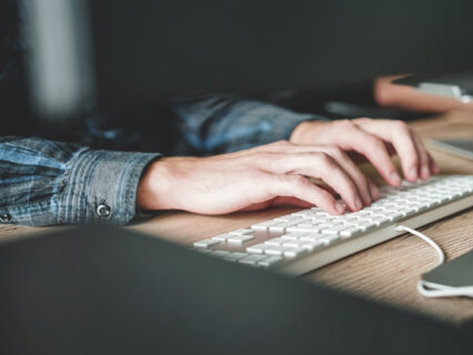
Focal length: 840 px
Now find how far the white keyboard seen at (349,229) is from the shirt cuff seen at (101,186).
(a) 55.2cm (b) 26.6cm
b
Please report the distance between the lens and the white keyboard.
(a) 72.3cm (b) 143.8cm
a
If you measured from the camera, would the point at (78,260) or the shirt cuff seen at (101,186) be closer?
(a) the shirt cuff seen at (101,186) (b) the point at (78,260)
b
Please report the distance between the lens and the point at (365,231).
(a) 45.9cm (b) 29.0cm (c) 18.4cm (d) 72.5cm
d
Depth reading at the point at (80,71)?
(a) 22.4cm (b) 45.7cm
b
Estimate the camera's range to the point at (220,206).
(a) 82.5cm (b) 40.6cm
a
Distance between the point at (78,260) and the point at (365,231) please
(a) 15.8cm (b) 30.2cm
b
